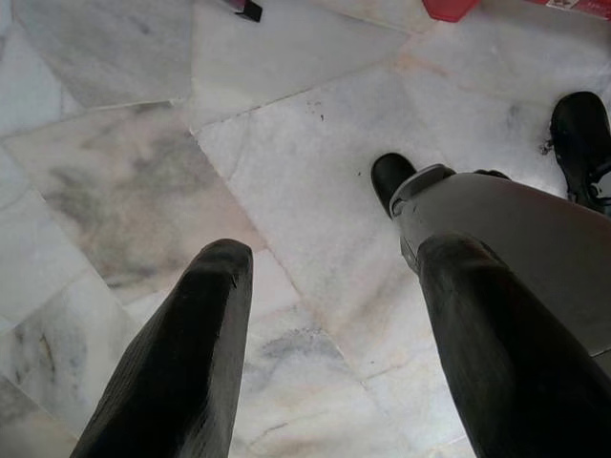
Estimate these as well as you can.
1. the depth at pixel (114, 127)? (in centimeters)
62.7
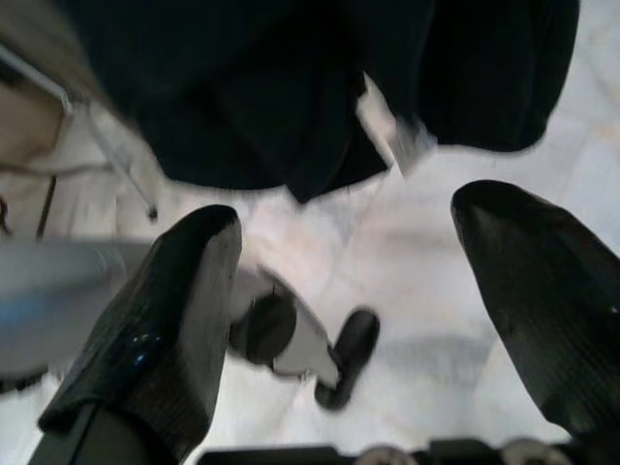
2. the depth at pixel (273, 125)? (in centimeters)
12.9
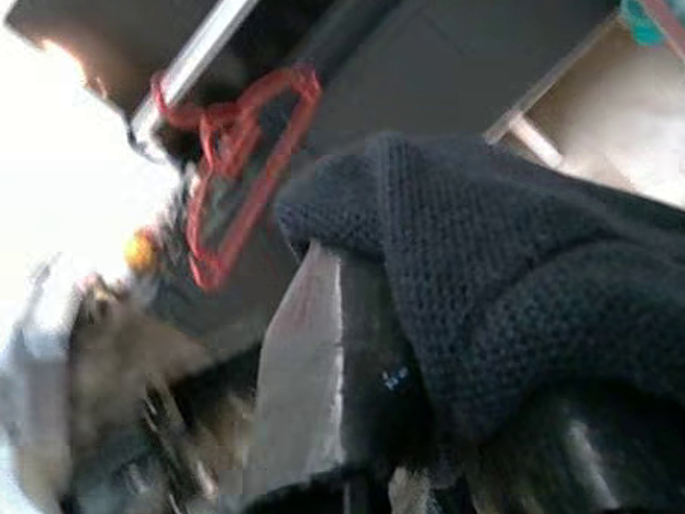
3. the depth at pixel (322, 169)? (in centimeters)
7.3
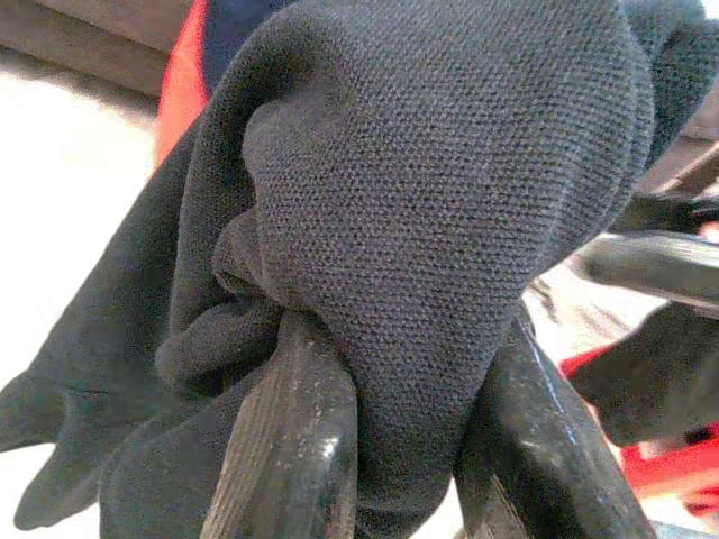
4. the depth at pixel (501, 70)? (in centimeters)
6.3
